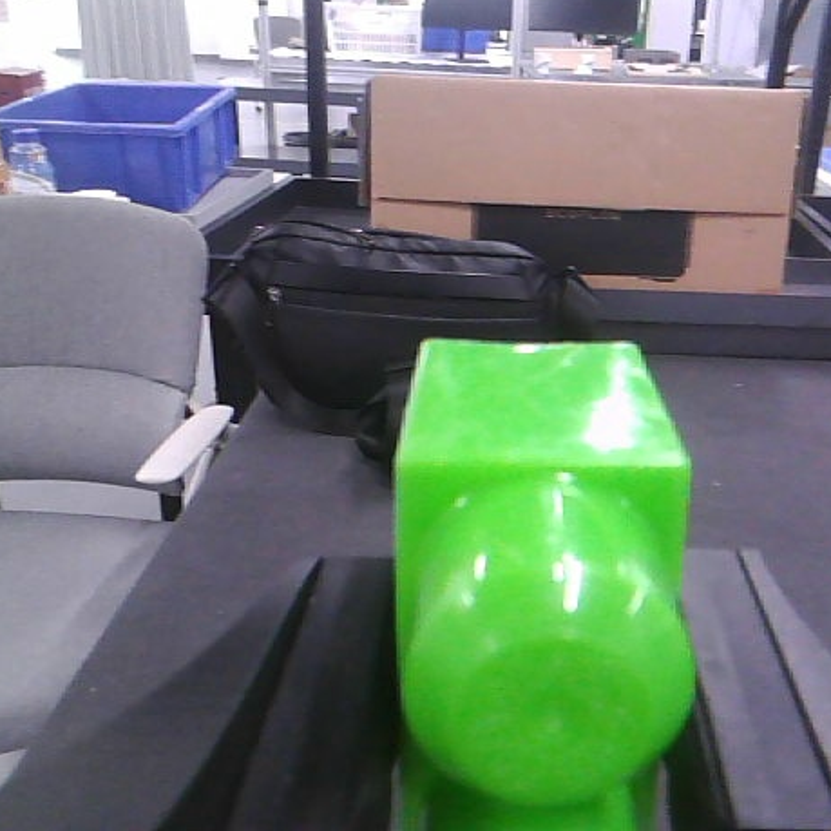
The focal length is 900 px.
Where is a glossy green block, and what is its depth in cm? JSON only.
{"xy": [545, 506], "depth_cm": 8.4}
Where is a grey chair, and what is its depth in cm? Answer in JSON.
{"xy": [66, 343], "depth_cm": 125.6}
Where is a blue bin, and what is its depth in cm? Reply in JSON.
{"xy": [109, 136], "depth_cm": 147.9}
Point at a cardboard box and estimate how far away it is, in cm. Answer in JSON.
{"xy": [582, 162], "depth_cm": 94.2}
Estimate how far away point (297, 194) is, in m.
1.68
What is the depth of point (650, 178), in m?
0.95
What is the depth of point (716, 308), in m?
0.97
